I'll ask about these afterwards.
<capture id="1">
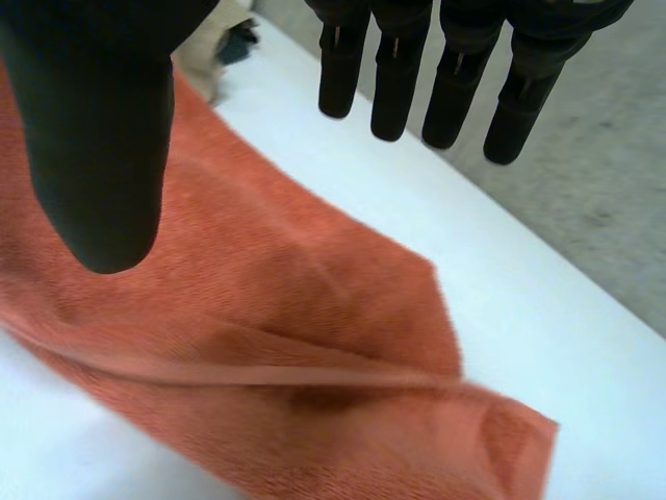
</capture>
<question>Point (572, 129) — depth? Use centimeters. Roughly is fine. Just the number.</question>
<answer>55</answer>
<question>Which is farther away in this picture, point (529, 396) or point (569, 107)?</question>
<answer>point (569, 107)</answer>
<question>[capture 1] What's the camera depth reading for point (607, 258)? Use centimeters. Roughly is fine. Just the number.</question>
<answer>56</answer>
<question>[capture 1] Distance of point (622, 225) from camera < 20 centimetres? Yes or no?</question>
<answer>No.</answer>
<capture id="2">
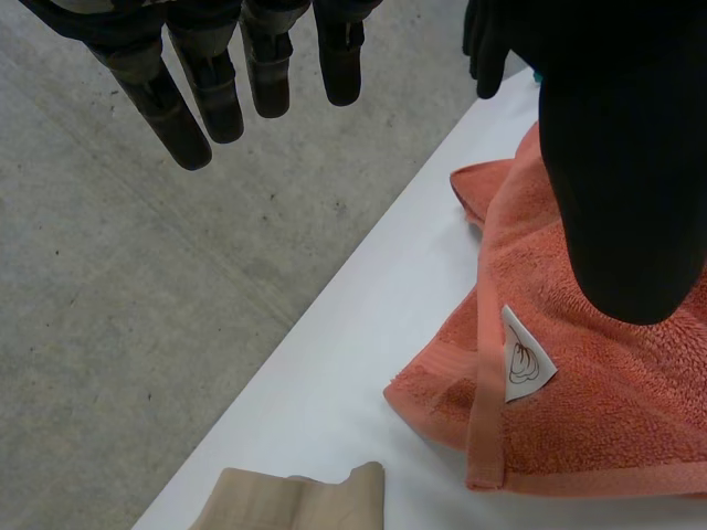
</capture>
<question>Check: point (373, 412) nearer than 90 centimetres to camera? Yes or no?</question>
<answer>Yes.</answer>
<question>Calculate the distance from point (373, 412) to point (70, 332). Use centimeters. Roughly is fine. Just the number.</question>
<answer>44</answer>
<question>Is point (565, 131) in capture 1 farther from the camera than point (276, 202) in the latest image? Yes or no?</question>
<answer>No.</answer>
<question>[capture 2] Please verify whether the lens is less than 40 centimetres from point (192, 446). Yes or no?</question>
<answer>No.</answer>
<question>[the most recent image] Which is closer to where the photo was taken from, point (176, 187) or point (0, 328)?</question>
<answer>point (0, 328)</answer>
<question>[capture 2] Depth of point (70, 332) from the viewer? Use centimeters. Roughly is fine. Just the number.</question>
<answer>57</answer>
